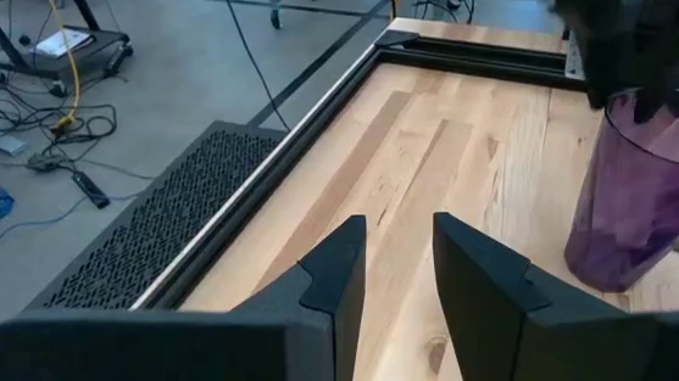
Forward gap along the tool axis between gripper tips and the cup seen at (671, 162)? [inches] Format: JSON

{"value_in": 4.8}

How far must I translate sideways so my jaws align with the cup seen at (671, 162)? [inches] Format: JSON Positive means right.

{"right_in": 6.7}

